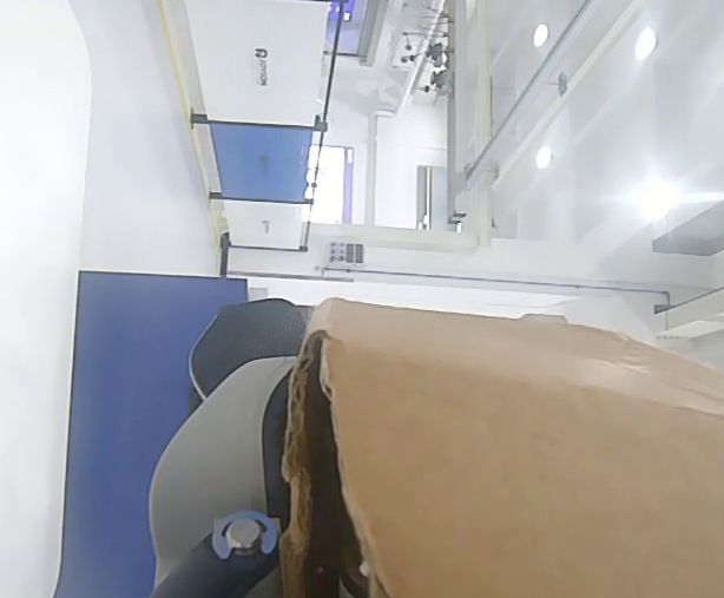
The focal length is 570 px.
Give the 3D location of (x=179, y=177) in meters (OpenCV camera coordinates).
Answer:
(-1.371, -0.907, 4.387)

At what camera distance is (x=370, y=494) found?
0.221ft

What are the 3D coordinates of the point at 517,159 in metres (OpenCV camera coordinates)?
(1.525, -1.345, 6.048)

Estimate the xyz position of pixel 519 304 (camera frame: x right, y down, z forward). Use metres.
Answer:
(1.612, 0.074, 6.011)

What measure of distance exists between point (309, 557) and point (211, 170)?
540.2cm

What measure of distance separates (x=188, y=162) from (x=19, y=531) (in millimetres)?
4613

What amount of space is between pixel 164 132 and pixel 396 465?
414.4 cm

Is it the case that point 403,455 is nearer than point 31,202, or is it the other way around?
point 403,455

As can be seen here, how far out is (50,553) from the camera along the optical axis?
1.621 ft

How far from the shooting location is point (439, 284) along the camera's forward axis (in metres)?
6.143

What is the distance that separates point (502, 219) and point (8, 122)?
20.818ft

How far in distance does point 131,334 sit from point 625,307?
6130 mm

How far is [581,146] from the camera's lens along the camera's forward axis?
19.287 ft

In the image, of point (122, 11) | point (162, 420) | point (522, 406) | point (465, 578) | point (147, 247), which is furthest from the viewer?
point (147, 247)

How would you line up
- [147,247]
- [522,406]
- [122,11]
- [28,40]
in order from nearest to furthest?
[522,406] → [28,40] → [122,11] → [147,247]

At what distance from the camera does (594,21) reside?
5242mm

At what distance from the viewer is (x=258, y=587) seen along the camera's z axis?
0.085 meters

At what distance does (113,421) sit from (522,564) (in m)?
0.630

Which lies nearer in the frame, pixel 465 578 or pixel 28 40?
pixel 465 578

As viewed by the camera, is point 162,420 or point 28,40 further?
point 162,420

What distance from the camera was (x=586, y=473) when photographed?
7.4 centimetres

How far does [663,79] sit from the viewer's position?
5001 mm

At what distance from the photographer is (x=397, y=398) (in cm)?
8.1
